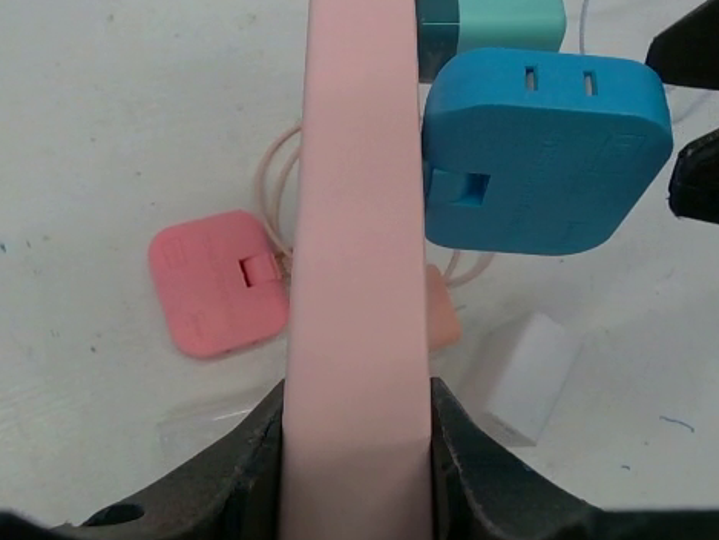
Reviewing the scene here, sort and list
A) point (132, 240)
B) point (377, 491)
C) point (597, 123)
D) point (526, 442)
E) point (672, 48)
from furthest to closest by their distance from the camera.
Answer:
point (132, 240), point (526, 442), point (672, 48), point (597, 123), point (377, 491)

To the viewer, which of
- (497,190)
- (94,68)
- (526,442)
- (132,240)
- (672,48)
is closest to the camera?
(497,190)

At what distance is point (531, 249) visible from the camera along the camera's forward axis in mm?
165

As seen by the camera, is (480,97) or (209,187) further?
(209,187)

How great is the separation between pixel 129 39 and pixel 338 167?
25.3 cm

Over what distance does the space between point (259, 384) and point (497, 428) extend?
11.5cm

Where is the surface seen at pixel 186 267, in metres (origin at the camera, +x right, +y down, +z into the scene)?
(-0.080, -0.001, 0.285)

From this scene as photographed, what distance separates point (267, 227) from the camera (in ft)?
0.999

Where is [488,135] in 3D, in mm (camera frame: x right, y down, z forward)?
(28, -29, 131)

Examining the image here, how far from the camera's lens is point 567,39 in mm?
395

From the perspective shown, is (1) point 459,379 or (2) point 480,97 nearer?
(2) point 480,97

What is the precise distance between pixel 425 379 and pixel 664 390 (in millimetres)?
286

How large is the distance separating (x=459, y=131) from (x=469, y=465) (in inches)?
2.88

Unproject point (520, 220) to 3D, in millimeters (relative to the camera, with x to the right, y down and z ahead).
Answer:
(42, -13, 155)

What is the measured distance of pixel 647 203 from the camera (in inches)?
14.61

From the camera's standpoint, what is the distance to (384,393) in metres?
0.107

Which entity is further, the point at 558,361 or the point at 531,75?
the point at 558,361

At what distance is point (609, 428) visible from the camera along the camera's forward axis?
12.67 inches

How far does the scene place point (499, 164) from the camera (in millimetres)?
138

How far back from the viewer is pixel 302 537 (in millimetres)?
98

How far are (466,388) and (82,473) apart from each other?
182 mm

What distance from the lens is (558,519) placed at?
6.6cm
